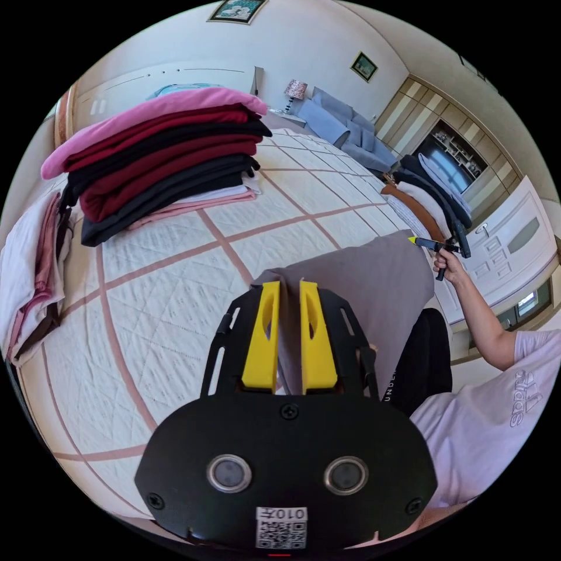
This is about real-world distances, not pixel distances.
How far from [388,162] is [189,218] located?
3848mm

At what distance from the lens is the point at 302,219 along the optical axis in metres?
0.322

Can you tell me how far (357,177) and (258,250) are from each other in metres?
0.725

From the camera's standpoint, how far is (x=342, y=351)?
72 mm

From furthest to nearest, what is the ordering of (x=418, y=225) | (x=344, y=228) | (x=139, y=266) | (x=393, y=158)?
(x=393, y=158) > (x=418, y=225) > (x=344, y=228) > (x=139, y=266)

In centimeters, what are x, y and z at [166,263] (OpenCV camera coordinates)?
(-16.1, -3.2, 19.2)

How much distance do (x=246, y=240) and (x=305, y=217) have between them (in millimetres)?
152

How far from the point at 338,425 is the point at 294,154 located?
743 mm

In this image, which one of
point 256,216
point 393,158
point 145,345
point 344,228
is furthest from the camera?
point 393,158

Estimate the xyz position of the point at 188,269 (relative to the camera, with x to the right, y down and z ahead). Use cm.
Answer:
(-12.7, -2.4, 20.0)

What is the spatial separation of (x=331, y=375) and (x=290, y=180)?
0.464 meters

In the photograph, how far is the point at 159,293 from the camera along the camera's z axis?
17.2 centimetres

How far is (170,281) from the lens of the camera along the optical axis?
0.603 ft

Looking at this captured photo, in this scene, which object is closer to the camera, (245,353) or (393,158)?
(245,353)

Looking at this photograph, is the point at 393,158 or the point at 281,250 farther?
the point at 393,158

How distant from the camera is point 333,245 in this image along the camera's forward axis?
0.315m

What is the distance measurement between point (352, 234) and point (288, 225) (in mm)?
168

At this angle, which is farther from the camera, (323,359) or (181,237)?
(181,237)

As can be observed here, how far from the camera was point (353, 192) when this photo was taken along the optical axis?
0.509 metres

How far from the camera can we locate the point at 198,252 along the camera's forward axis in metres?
0.215

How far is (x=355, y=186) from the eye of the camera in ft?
1.823

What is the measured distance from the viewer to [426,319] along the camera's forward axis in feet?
1.473

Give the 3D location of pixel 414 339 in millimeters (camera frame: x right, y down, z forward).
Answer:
(420, 169, 405)
